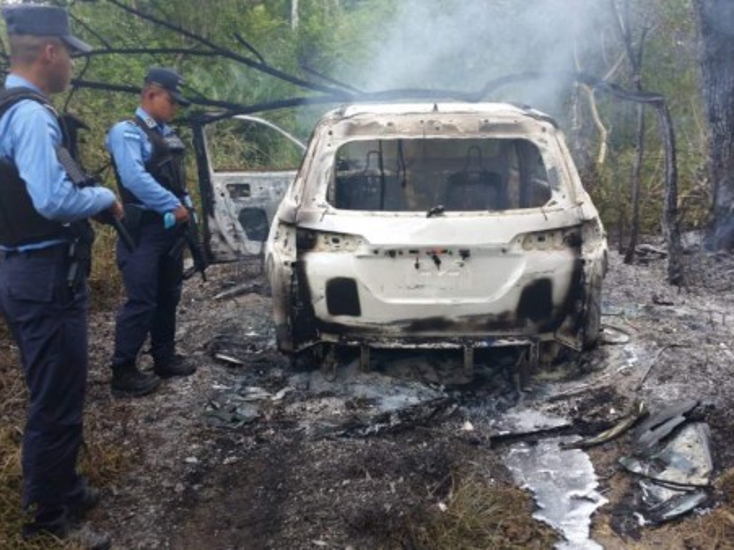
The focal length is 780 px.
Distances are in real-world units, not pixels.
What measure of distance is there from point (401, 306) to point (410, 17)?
957 cm

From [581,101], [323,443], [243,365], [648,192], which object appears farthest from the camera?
[581,101]

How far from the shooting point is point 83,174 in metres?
3.22

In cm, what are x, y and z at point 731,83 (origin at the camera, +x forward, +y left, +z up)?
(681, -320, 168)

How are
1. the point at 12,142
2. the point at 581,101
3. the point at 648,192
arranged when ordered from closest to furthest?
the point at 12,142 < the point at 648,192 < the point at 581,101

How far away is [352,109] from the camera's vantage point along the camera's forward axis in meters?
4.87

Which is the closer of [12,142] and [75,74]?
[12,142]

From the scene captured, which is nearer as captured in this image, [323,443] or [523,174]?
[323,443]

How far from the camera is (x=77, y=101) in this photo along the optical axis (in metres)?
10.2

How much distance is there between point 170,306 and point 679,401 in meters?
3.08

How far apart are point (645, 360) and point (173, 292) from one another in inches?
117

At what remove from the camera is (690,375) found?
14.7ft

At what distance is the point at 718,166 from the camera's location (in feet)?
23.6

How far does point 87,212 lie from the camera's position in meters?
3.14

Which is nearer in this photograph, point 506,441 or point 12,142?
point 12,142

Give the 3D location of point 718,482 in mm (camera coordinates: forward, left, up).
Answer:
(3425, -1552, -916)

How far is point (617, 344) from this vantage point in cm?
506

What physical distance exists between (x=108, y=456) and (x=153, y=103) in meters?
2.10

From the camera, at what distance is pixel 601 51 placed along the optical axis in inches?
449

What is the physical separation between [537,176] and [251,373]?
7.67 feet

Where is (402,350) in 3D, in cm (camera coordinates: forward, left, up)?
(474, -22, -46)

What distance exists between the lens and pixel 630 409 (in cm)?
416

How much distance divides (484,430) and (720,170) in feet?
14.6
